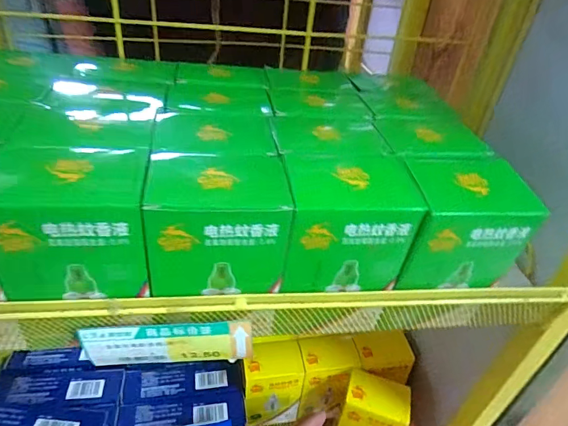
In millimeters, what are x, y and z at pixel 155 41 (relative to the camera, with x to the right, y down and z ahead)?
(-143, -192, 456)

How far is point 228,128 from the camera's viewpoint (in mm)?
238

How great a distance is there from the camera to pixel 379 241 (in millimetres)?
206

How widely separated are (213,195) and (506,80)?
28.6 cm

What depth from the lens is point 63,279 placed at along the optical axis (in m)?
0.194

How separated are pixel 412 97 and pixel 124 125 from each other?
0.640 feet

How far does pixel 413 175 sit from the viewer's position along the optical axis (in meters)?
0.214

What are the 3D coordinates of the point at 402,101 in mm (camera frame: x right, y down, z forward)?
(83, -78, 286)

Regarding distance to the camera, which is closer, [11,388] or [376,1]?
[11,388]

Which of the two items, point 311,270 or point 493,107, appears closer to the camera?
point 311,270

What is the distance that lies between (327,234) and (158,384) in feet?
1.167

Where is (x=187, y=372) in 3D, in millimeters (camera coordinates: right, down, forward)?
(-112, 185, 475)

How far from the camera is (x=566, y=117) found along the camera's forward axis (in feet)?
0.967

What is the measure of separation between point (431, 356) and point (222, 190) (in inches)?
15.34

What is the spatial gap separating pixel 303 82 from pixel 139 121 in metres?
0.136

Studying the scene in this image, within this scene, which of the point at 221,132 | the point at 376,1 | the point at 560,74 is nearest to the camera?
the point at 221,132

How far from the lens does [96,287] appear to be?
0.660ft

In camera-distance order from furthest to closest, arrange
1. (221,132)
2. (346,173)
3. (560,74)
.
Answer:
(560,74) > (221,132) > (346,173)

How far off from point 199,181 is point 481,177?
0.150 meters

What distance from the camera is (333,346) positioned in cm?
47.9

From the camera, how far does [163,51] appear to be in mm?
463

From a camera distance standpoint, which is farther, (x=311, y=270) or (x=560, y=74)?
(x=560, y=74)

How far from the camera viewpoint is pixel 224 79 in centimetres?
29.8
